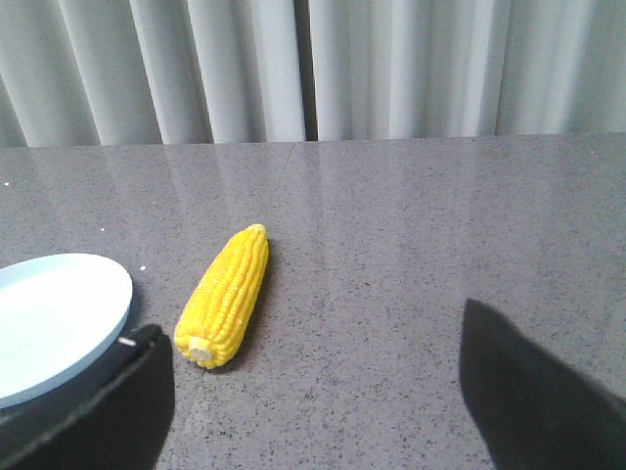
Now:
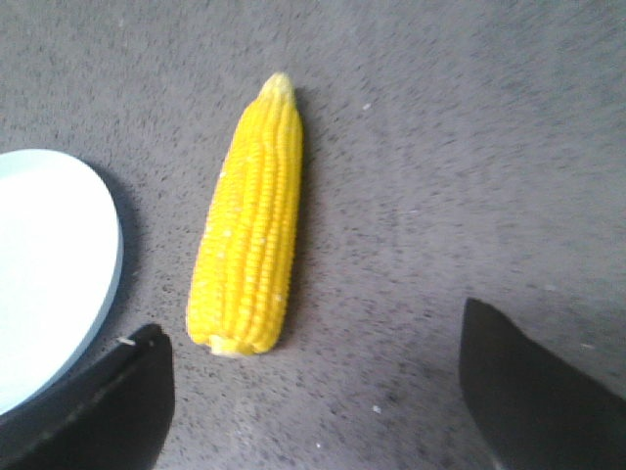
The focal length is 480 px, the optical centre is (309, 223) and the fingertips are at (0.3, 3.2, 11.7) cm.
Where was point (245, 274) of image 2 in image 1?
[223, 302]
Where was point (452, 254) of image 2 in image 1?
[357, 321]
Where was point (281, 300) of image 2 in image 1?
[242, 324]
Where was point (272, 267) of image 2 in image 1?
[240, 304]
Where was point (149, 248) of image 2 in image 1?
[146, 316]
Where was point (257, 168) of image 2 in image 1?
[239, 255]
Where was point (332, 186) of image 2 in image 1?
[284, 286]
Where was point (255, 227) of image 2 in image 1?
[233, 281]
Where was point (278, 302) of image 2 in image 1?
[240, 324]
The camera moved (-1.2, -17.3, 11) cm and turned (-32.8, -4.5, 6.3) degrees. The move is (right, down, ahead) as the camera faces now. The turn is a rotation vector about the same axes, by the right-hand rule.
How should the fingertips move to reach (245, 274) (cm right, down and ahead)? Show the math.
Same point in image 1: (223, 302)
Lens distortion: small
Without the rotation = (223, 302) rotated by (32.8, 4.5, -6.3) degrees = (251, 24)
Disparity in y = 24 - 274 = -250 px
Pixels from centre = 24 - 223 = -199 px
Depth = (focal length * move down - pixels from centre * move ahead) / disparity = (480 * (-17.3) - (-199) * 11) / (-250) = (-8304 - (-2189)) / (-250) = -6115 / (-250) = 24.5 cm
Right of the camera = (x - centre x) * depth / focal length = (245 - 309) * 24.5 / 480 = -3.3 cm
Down from the camera = (y - centre y) * depth / focal length = (274 - 223) * 24.5 / 480 = 2.6 cm
Offset = (right, down, depth) - fingertips = (-3.3, 2.6, 24.5) - (0.3, 3.2, 11.7) = (-3.6, -0.6, 12.8) cm
If I closed now, would that point be between the fingertips? no
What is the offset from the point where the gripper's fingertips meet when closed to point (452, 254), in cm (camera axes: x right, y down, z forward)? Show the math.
Same point in image 1: (357, 321)
Lens distortion: small
Without the rotation = (357, 321) rotated by (32.8, 4.5, -6.3) degrees = (395, 27)
Disparity in y = 27 - 254 = -227 px
Pixels from centre = 27 - 223 = -196 px
Depth = (focal length * move down - pixels from centre * move ahead) / disparity = (480 * (-17.3) - (-196) * 11) / (-227) = (-8304 - (-2156)) / (-227) = -6148 / (-227) = 27.1 cm
Right of the camera = (x - centre x) * depth / focal length = (452 - 309) * 27.1 / 480 = 8.1 cm
Down from the camera = (y - centre y) * depth / focal length = (254 - 223) * 27.1 / 480 = 1.8 cm
Offset = (right, down, depth) - fingertips = (8.1, 1.8, 27.1) - (0.3, 3.2, 11.7) = (7.8, -1.4, 15.4) cm
If I closed now, would that point be between the fingertips? no
